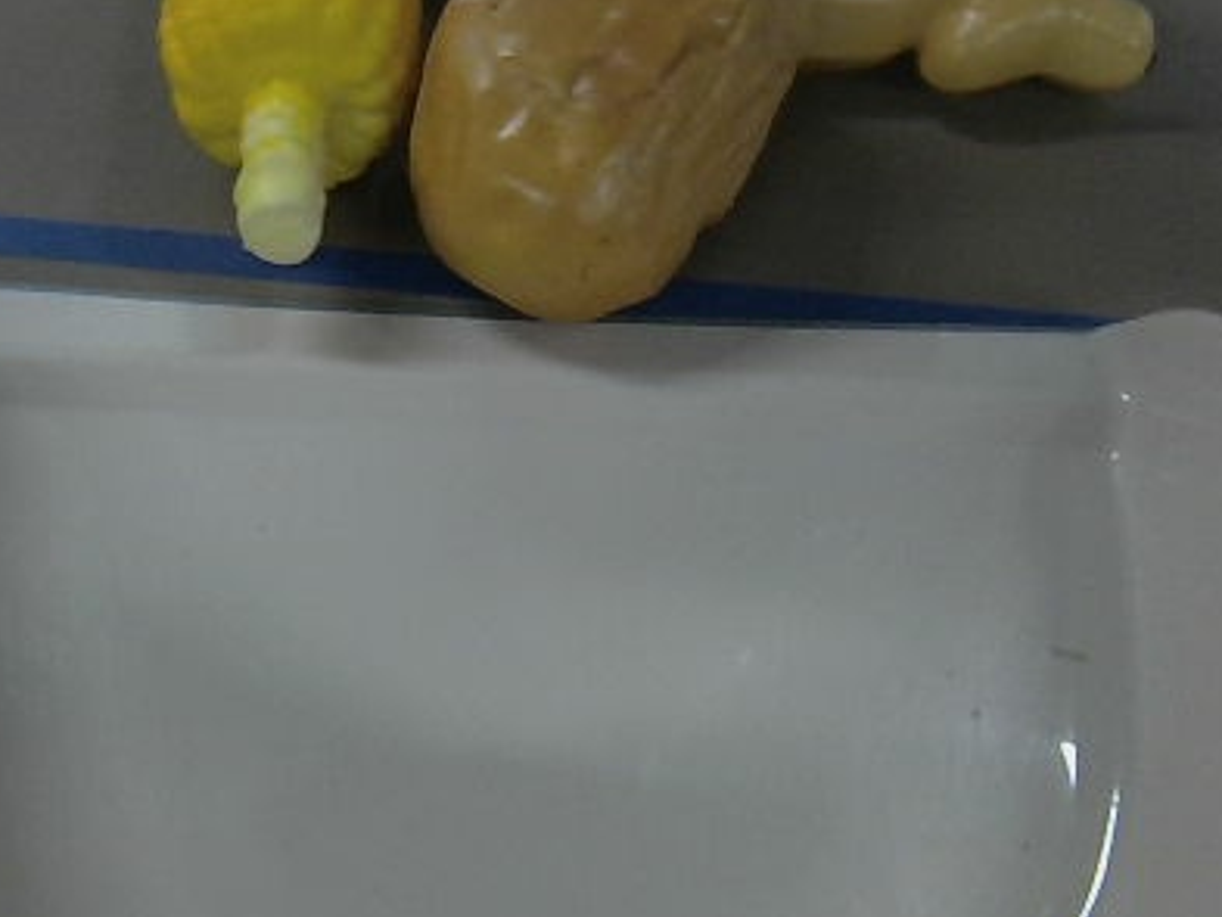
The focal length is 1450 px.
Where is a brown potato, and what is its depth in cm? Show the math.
Location: (617, 41)
Endpoints: (424, 81), (777, 100)
Size in pixels = √((777 − 424)² + (100 − 81)²) = 354 px
True size ≈ 6.3 cm
Depth = focal length × true size ÷ size in pixels = 1450 × 6.3 ÷ 354 = 25.8 cm
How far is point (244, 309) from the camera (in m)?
0.269
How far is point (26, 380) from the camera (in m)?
0.261
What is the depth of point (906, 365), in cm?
26.5
